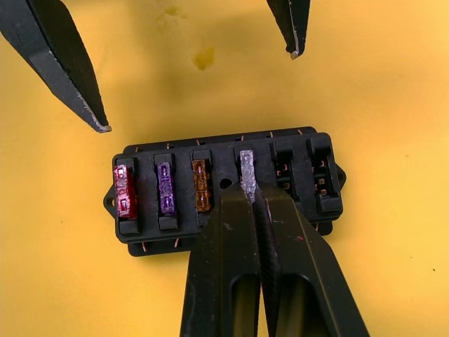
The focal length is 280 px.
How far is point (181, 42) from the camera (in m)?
0.148
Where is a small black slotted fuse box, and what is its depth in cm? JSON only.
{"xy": [165, 189], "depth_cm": 10.4}
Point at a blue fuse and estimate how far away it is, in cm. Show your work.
Pixel: (164, 170)
Endpoints: (164, 162), (168, 214)
Size in the image = √((168 - 164)² + (214 - 162)²) = 52 px
Real size ≈ 2.0 cm
Depth = focal length × real size / size in the image = 280 × 2.0 / 52 = 10.8 cm
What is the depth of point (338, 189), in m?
0.106
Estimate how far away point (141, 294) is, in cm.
12.4
